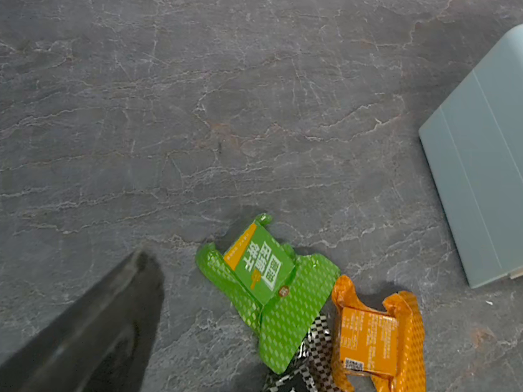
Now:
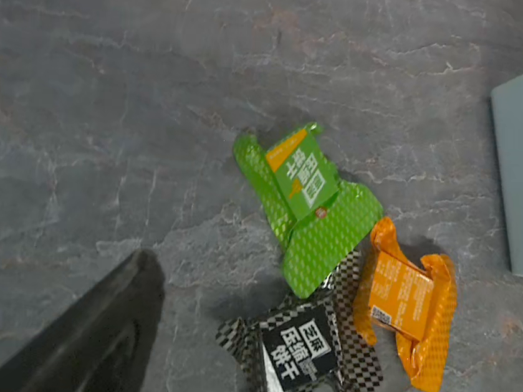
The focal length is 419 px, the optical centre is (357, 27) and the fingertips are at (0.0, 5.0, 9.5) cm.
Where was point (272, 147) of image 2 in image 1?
[228, 248]
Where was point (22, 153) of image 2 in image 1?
[6, 329]
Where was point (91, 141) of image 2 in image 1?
[67, 297]
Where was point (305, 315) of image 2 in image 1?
[284, 387]
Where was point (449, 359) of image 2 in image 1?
[429, 385]
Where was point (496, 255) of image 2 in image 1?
[454, 275]
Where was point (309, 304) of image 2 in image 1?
[287, 376]
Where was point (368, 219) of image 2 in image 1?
[327, 282]
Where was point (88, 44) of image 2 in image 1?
[49, 212]
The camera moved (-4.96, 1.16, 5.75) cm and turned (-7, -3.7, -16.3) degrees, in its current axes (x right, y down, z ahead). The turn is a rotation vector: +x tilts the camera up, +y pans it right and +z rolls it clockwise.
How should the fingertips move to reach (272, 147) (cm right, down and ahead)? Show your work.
Match in image 1: (228, 248)
Lens distortion: small, but non-square pixels can throw off triangulation
Depth ≈ 25.3 cm
Right of the camera ≈ -5.1 cm
Down from the camera ≈ 6.8 cm
Offset = (right, down, depth) - fingertips = (-5.1, 6.8, 25.3) - (0.0, 5.0, 9.5) = (-5.1, 1.8, 15.8) cm
Is that point where the fingertips would close? no
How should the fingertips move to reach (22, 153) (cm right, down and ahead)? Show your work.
Match in image 1: (6, 329)
Lens distortion: small
Corrected for the turn = (6, 329) rotated by (7, 3.7, 16.3) degrees = (13, 153)
Disparity in x = 13 - 22 = -9 px, too small to triangulate
Depth ≈ 20.7 cm
Right of the camera ≈ -16.6 cm
Down from the camera ≈ 5.8 cm
Offset = (right, down, depth) - fingertips = (-16.6, 5.8, 20.7) - (0.0, 5.0, 9.5) = (-16.6, 0.8, 11.2) cm
Is that point where the fingertips would close? no
